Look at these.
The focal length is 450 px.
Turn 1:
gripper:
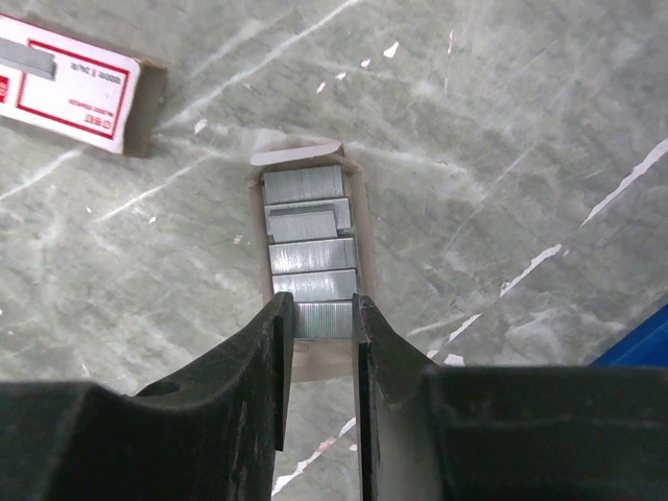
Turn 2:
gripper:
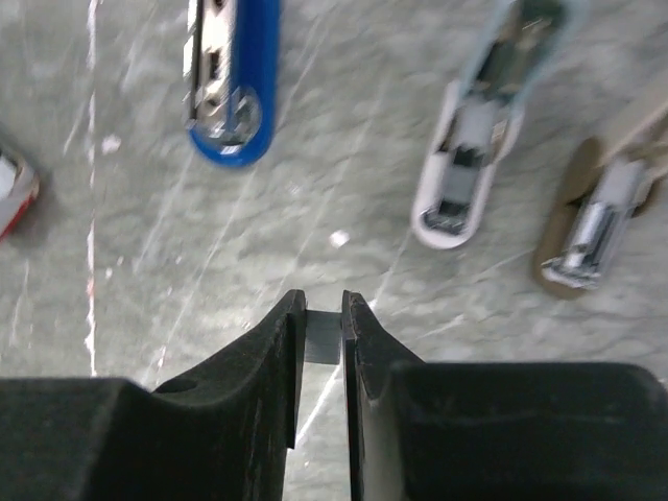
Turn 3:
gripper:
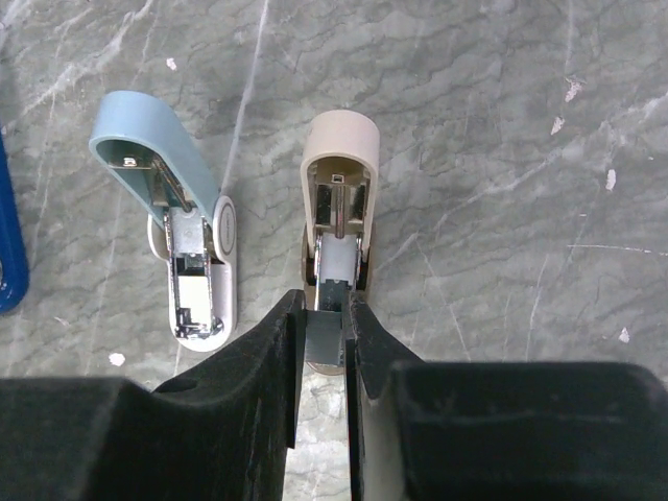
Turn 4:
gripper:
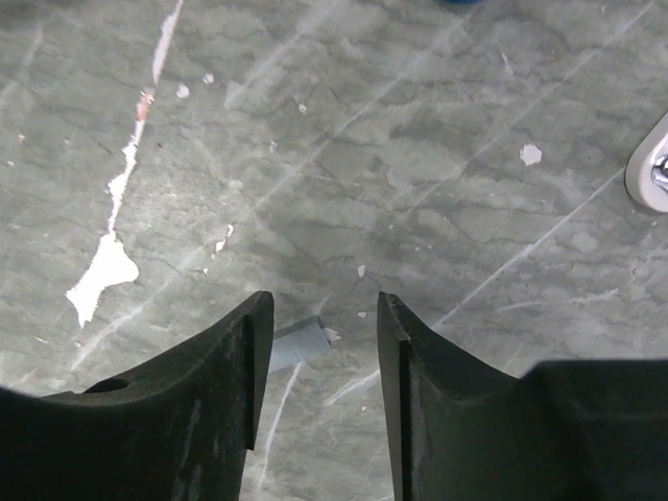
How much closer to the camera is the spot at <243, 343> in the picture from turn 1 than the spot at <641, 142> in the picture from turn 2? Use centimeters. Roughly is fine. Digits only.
6
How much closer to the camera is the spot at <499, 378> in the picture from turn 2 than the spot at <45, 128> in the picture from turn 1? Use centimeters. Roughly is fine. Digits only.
15
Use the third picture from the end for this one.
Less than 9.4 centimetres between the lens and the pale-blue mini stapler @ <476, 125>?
no
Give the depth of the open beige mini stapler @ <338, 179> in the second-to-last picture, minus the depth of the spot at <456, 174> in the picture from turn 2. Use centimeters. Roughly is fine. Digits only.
-5
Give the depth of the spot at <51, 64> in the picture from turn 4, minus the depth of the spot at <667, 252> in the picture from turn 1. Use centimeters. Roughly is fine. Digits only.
-4
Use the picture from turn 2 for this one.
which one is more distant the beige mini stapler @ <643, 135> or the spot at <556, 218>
spot at <556, 218>
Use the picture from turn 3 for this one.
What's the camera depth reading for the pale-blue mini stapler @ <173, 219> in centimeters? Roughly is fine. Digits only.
18
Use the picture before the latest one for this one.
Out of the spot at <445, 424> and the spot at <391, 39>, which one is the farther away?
spot at <391, 39>
